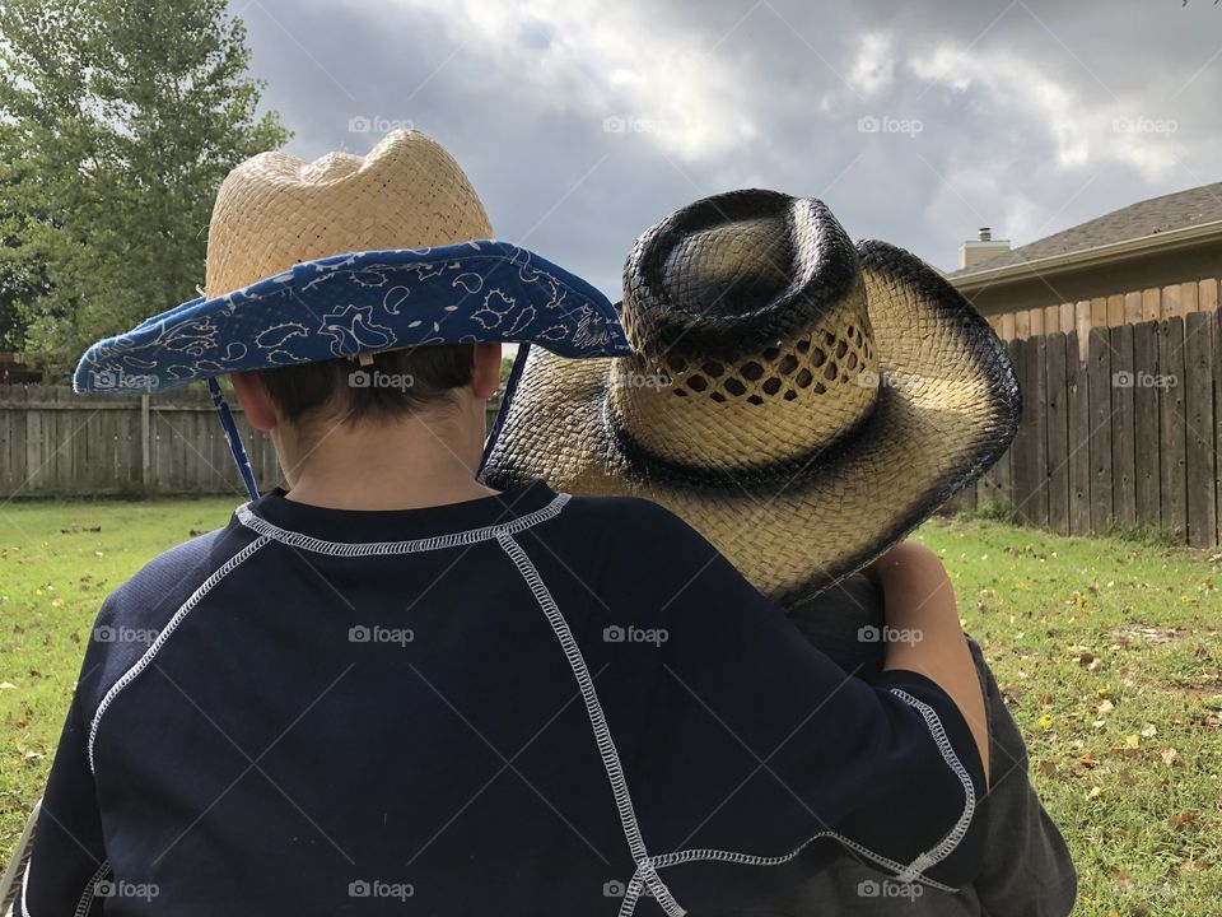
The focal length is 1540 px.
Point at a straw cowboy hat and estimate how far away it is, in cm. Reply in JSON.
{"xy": [351, 277], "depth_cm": 83.4}
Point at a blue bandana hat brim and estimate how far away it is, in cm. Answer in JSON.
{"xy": [363, 317], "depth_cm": 84.3}
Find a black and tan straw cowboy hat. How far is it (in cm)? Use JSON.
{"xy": [770, 392], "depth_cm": 103.6}
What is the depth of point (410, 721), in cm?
79.6
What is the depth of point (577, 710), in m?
0.801
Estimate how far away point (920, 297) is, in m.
1.195
